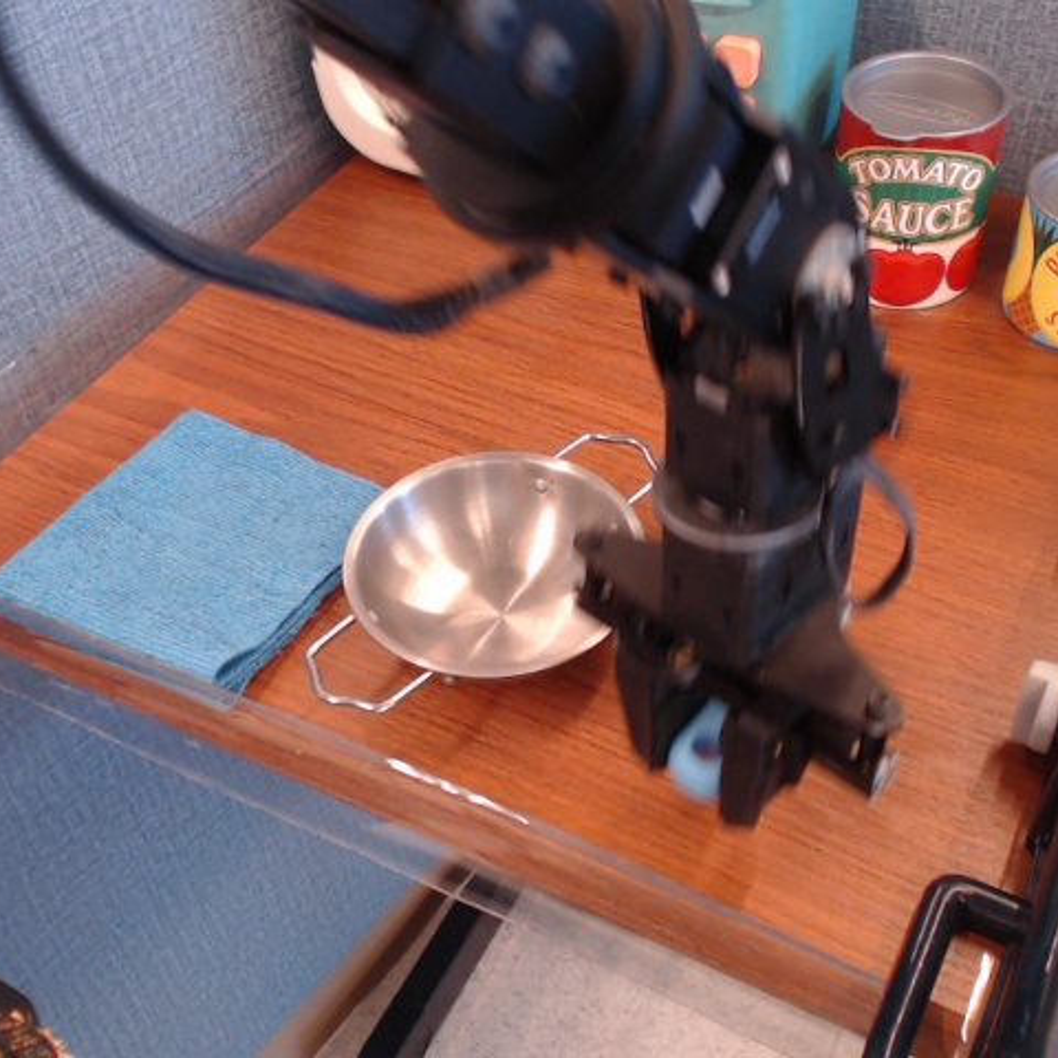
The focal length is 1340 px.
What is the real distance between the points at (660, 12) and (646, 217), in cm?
2.8
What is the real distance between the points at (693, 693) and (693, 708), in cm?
0.7
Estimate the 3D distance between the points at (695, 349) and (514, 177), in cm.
10.6
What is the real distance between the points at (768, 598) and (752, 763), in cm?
5.1
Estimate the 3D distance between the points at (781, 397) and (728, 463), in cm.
2.1
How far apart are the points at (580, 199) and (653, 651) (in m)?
0.186
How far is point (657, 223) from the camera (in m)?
0.219
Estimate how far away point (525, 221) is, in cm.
20.0
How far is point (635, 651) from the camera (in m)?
0.358
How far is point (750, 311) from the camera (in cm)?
24.3
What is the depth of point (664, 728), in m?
0.381
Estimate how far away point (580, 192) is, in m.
0.191
